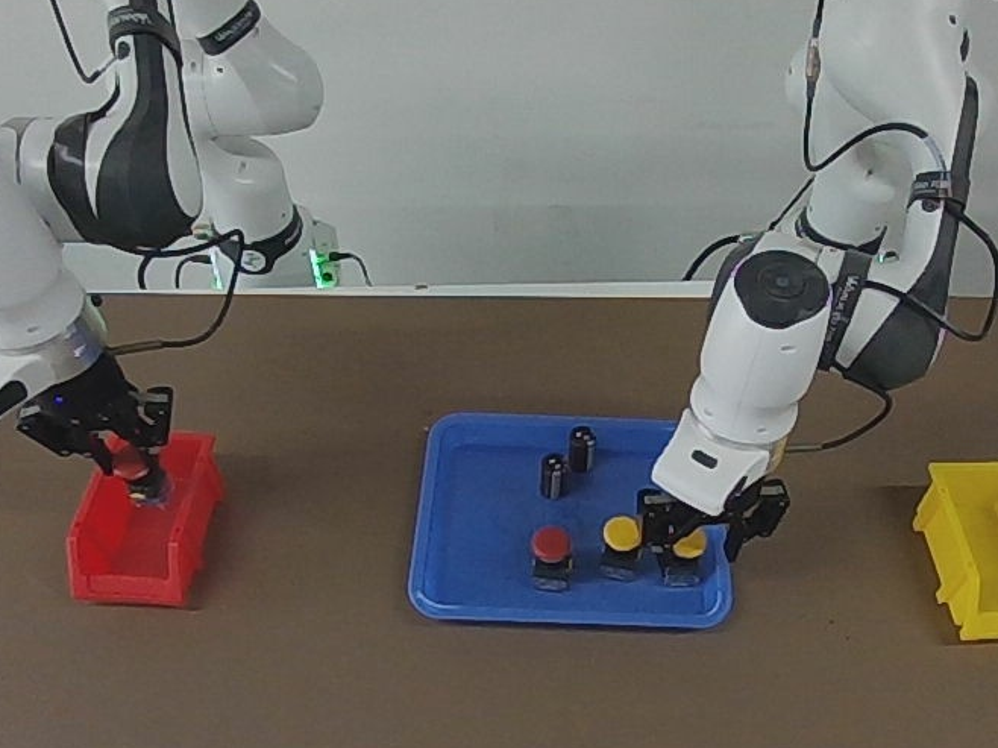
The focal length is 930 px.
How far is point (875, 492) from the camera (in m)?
1.066
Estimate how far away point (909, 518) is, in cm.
104.3
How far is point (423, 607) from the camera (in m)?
0.958
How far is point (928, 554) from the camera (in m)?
1.015
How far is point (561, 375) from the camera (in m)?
1.167
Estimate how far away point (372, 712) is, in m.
0.909
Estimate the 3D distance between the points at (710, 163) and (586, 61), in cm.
33.5
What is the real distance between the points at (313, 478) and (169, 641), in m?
0.236
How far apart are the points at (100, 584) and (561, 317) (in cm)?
63.5
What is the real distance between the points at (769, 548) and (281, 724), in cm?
54.1
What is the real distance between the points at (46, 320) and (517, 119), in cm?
121.2
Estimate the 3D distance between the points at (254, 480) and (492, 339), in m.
0.349
